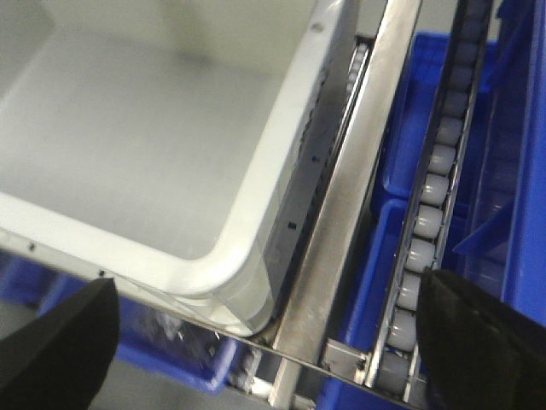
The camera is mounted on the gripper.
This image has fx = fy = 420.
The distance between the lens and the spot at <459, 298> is 0.099 m.
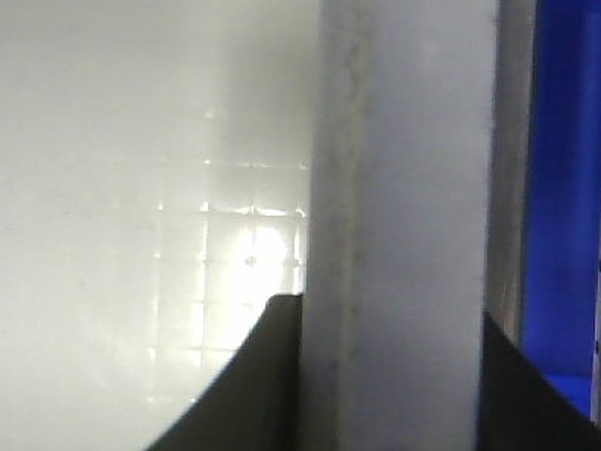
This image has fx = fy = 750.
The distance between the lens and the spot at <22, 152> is 0.308 m.
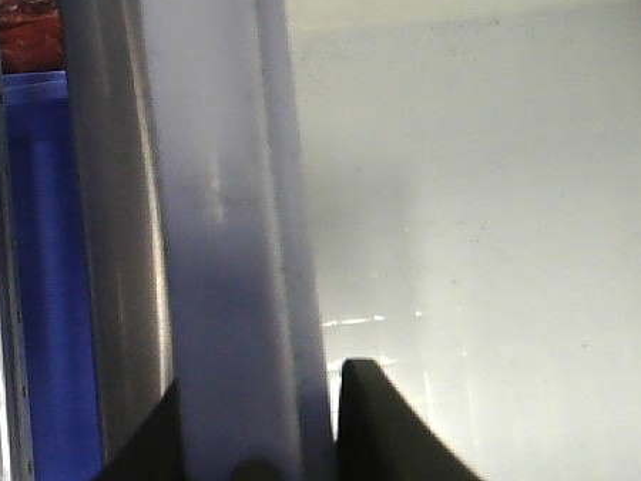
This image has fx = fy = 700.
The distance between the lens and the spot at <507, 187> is 0.303 m.
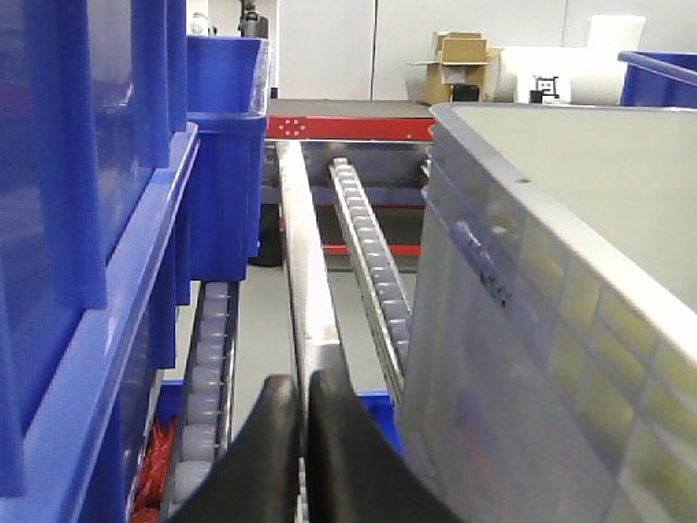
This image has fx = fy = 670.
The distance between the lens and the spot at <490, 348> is 0.298 m.
